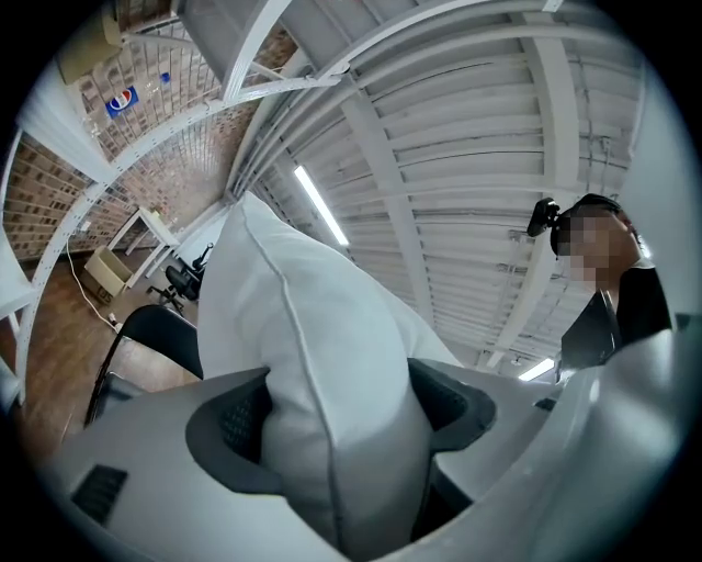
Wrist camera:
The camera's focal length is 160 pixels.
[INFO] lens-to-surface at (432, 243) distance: 2.15 metres
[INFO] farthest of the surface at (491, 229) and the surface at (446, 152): The surface at (491, 229)
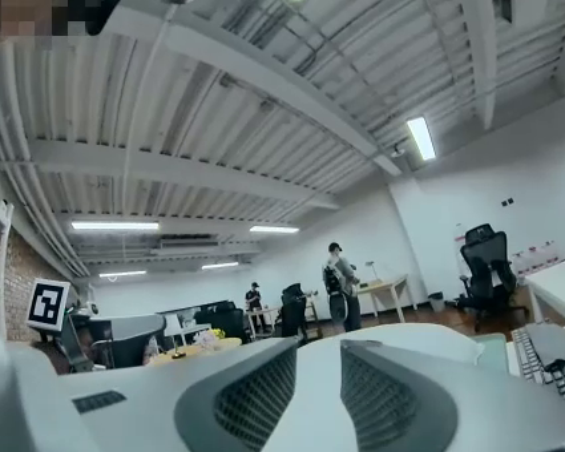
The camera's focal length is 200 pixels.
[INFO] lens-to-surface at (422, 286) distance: 3.25 metres
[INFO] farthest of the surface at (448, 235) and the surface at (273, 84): The surface at (448, 235)
